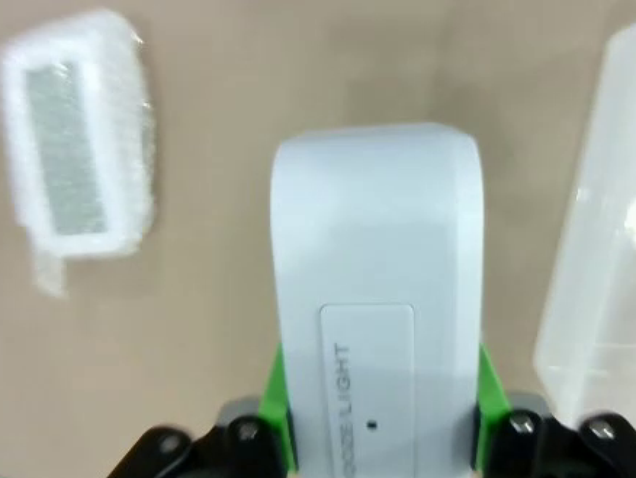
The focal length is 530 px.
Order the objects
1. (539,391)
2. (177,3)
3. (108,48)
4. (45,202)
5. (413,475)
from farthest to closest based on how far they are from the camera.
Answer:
(539,391)
(177,3)
(45,202)
(108,48)
(413,475)

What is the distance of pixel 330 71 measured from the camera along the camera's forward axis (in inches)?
13.80

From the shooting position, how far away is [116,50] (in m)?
0.288

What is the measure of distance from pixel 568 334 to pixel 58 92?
372 mm

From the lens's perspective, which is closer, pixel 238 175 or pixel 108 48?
pixel 108 48

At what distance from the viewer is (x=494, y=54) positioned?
1.151ft

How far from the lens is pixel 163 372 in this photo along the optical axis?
1.318 ft

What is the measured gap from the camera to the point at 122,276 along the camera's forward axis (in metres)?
0.380

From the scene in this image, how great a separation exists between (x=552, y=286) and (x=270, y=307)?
223 mm

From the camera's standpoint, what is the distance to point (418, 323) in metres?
0.112

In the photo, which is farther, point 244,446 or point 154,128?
point 154,128

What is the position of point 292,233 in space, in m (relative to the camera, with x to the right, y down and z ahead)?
(-0.005, -0.001, 0.111)

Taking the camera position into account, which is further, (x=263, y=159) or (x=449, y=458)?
(x=263, y=159)

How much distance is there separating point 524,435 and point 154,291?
1.077 ft

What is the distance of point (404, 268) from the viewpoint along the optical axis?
10.9 cm

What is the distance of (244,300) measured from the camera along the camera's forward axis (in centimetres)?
38.9

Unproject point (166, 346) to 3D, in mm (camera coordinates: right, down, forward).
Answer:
(-119, 83, 396)

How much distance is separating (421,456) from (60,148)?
274 mm

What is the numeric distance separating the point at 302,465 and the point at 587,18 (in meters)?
0.378

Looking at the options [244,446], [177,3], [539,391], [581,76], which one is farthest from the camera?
[539,391]

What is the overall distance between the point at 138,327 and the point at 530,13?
0.379 metres

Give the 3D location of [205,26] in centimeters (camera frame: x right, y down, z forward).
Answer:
(-8.0, -14.4, 33.9)

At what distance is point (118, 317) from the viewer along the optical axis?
0.388m
